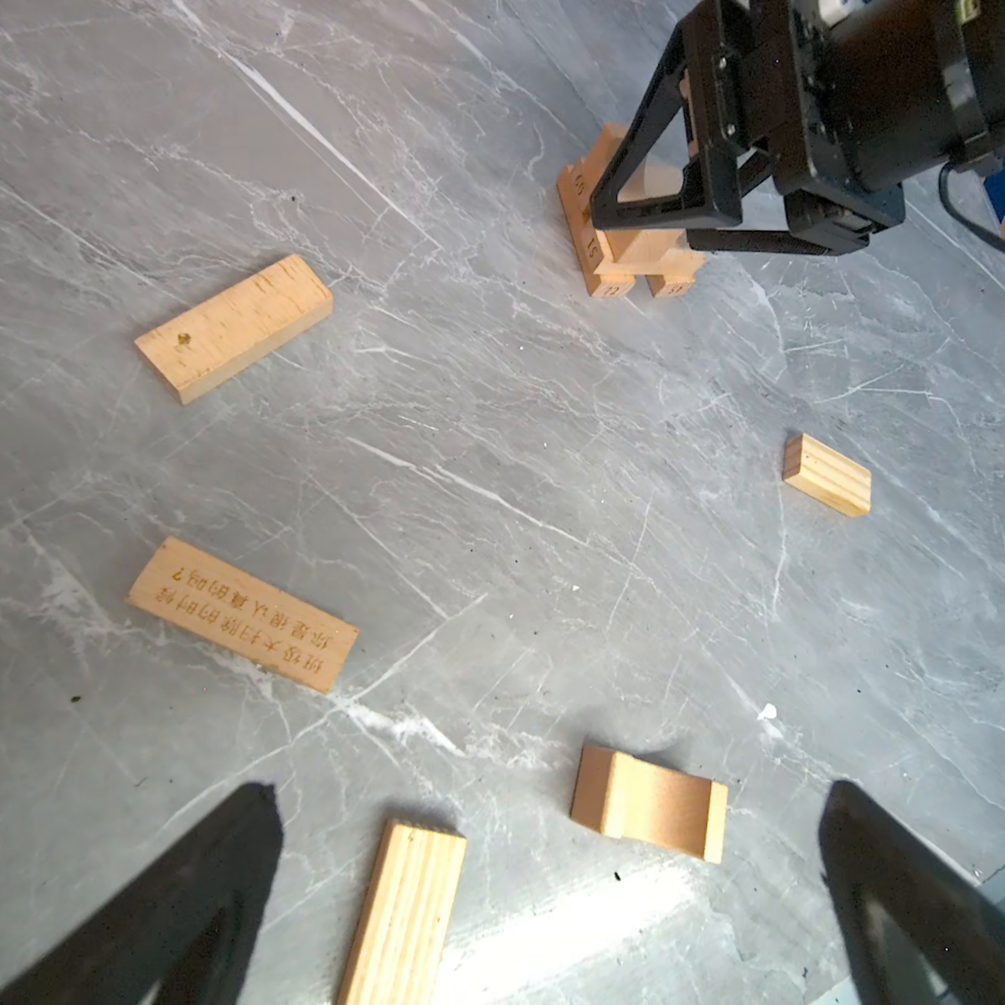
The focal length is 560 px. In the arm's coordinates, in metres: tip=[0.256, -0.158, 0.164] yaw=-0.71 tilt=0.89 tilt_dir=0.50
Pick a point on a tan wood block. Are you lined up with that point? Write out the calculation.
Tan wood block: at (188, 588)
Where the gripper would land if lowered vertically: (390, 756)
Gap right in the picture ≈ -0.077 m
Gap up in the picture ≈ 0.055 m
Picture right, in the arm's axes = (cos(yaw), sin(yaw)) = (cos(-0.71), sin(-0.71)) = (0.758, -0.652)
Picture up, in the arm's axes = (-sin(yaw), cos(yaw)) = (0.652, 0.758)
Move = gap right × picture right + gap up × picture up = -0.077 × (0.758, -0.652) + 0.055 × (0.652, 0.758) = (-0.023, 0.092) m
Target = tip + move = (0.256, -0.158) + (-0.023, 0.092) = (0.233, -0.066) m
Length of the move = √((-0.023)² + 0.092²) = 0.095 m
Lined up (within 0.02 m)? 0.095 ≥ 0.02, so no
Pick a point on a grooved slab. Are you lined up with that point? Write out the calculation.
Grooved slab: at (394, 957)
Where the gripper would land if lowered vertically: (390, 756)
Gap right in the picture ≈ 0.005 m
Gap up in the picture ≈ -0.059 m
Picture right, in the arm's axes = (cos(yaw), sin(yaw)) = (cos(-0.71), sin(-0.71)) = (0.758, -0.652)
Picture up, in the arm's axes = (-sin(yaw), cos(yaw)) = (0.652, 0.758)
Move = gap right × picture right + gap up × picture up = 0.005 × (0.758, -0.652) + (-0.059) × (0.652, 0.758) = (-0.035, -0.048) m
Target = tip + move = (0.256, -0.158) + (-0.035, -0.048) = (0.221, -0.206) m
Length of the move = √((-0.035)² + (-0.048)²) = 0.059 m
Lined up (within 0.02 m)? 0.059 ≥ 0.02, so no
